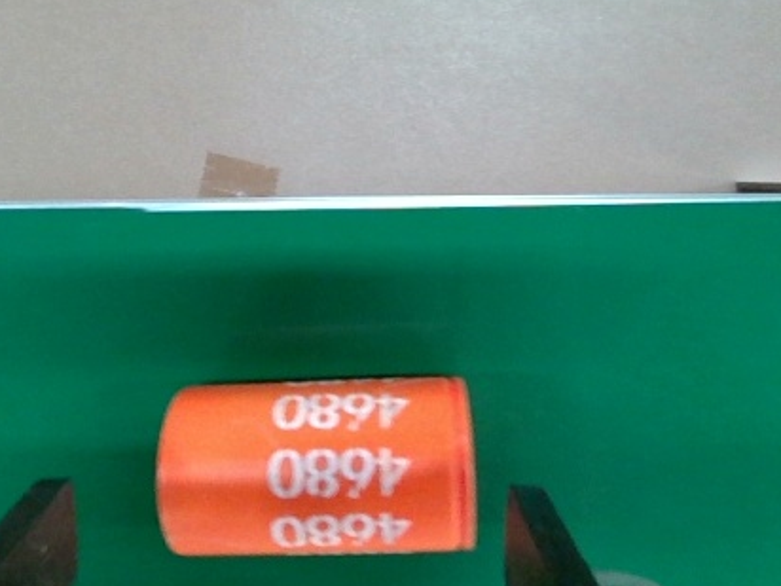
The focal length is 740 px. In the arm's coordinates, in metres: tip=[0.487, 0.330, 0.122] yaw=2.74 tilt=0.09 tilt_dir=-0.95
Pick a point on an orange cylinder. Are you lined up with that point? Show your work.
Orange cylinder: at (313, 467)
Spot straight below the gripper: (304, 481)
Gap right in the image ≈ 0.002 m
Gap up in the image ≈ 0.003 m
Image right, in the arm's axes = (cos(yaw), sin(yaw)) = (cos(2.74), sin(2.74)) = (-0.920, 0.391)
Image up, in the arm's axes = (-sin(yaw), cos(yaw)) = (-0.391, -0.920)
Move = gap right * image right + gap up * image up = 0.002 * (-0.920, 0.391) + 0.003 * (-0.391, -0.920) = (-0.003, -0.002) m
New position = tip + move = (0.487, 0.330) + (-0.003, -0.002) = (0.484, 0.328) m
Distance to move = sqrt((-0.003)^2 + (-0.002)^2) = 0.004 m
Lined up (within 0.02 m)? 0.004 < 0.02, so yes
